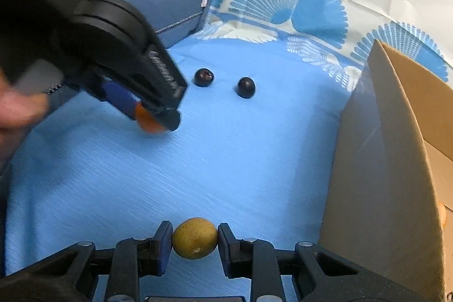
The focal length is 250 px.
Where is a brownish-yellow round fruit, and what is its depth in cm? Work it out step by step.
Pixel: (195, 238)
Edges: (194, 217), (194, 259)
Apparent size = 259 - 217 = 42 px
Real size ~ 2.4 cm
Depth = focal length * real size / apparent size = 250 * 2.4 / 42 = 14.3 cm
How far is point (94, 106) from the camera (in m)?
0.275
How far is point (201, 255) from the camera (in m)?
0.133
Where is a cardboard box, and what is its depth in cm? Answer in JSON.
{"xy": [395, 216], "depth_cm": 9.9}
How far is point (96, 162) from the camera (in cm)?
23.3
